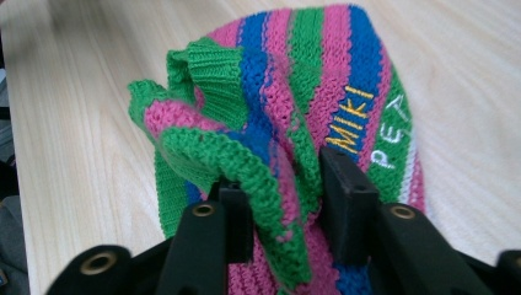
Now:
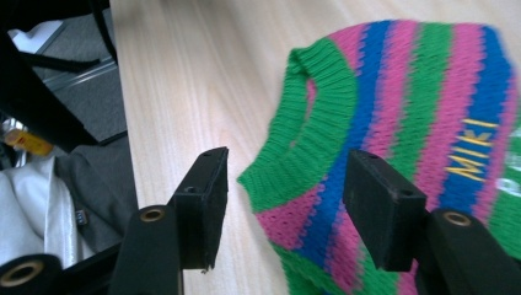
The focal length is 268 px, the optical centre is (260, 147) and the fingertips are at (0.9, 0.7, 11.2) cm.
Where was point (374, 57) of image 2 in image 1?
[252, 51]
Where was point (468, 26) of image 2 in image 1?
[336, 7]
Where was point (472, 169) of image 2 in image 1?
[349, 140]
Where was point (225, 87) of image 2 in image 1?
[118, 109]
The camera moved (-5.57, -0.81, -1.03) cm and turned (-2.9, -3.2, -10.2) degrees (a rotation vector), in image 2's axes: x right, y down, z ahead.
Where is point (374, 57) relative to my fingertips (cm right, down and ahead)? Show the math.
Match in image 1: (252, 51)
Lens distortion: small
With the camera's turn undone = (252, 51) rotated by (2.9, 3.2, 10.2) degrees = (286, 37)
Shift in x = 286 − 374 = -88 px
Pixels from centre = 286 − 260 = 26 px
Depth = (focal length × move right − pixels from centre × move ahead) ÷ shift = (268 × (-5.57) − 26 × (-1.03)) ÷ (-88) = (-1492.76 − (-26.78)) ÷ (-88) = -1465.98 ÷ (-88) = 16.7 cm
Right of the camera = (x − centre x) × depth ÷ focal length = (374 − 260) × 16.7 ÷ 268 = 7.1 cm
Down from the camera = (y − centre y) × depth ÷ focal length = (57 − 147) × 16.7 ÷ 268 = -5.6 cm
Offset = (right, down, depth) − fingertips = (7.1, -5.6, 16.7) − (0.9, 0.7, 11.2) = (6.2, -6.3, 5.5) cm
Would closing now pinch that exact spot? no
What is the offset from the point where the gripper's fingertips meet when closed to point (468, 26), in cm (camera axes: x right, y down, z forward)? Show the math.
Match in image 1: (336, 7)
Lens distortion: small
With the camera's turn undone = (336, 7) rotated by (2.9, 3.2, 10.2) degrees = (381, 4)
Shift in x = 381 − 468 = -87 px
Pixels from centre = 381 − 260 = 121 px
Depth = (focal length × move right − pixels from centre × move ahead) ÷ shift = (268 × (-5.57) − 121 × (-1.03)) ÷ (-87) = (-1492.76 − (-124.63)) ÷ (-87) = -1368.13 ÷ (-87) = 15.7 cm
Right of the camera ≈ 12.4 cm
Down from the camera ≈ -7.1 cm
Offset = (right, down, depth) − fingertips = (12.4, -7.1, 15.7) − (0.9, 0.7, 11.2) = (11.5, -7.8, 4.5) cm
Would closing now pinch that exact spot? no
